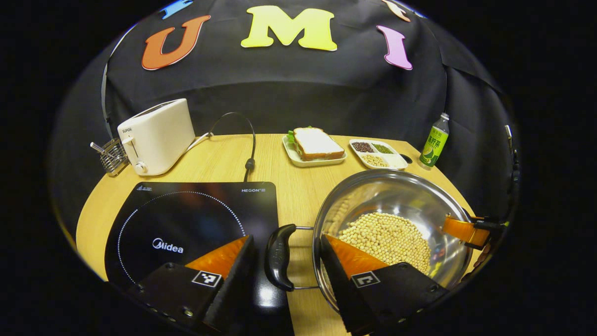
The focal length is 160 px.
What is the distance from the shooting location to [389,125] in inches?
22.14

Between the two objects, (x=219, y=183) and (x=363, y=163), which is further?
(x=363, y=163)

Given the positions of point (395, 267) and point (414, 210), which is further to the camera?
point (414, 210)

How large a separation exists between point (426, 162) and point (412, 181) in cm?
24.7

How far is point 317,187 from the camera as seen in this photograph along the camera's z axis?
278mm

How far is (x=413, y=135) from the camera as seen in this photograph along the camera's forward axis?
0.573 meters

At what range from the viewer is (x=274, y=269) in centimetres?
10.1

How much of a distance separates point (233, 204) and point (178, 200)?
0.087m

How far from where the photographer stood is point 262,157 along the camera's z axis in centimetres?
35.2

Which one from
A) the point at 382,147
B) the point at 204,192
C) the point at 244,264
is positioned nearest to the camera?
the point at 244,264

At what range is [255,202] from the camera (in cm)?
19.0

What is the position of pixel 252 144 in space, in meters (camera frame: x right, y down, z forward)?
(-0.122, -0.070, 0.406)

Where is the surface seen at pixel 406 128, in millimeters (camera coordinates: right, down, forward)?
(477, -201, 560)

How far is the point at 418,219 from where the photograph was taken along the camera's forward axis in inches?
7.51

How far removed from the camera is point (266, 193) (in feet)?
0.677

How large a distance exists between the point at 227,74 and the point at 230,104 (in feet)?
0.422

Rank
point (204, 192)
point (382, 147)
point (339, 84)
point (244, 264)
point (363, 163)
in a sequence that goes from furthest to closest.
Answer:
point (339, 84), point (382, 147), point (363, 163), point (204, 192), point (244, 264)

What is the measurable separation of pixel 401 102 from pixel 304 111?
424 millimetres

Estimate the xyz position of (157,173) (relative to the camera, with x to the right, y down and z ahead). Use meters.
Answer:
(-0.307, 0.011, 0.243)

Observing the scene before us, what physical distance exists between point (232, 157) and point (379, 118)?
560 mm

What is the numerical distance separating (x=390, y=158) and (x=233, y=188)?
1.198 feet

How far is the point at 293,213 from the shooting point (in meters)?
0.221
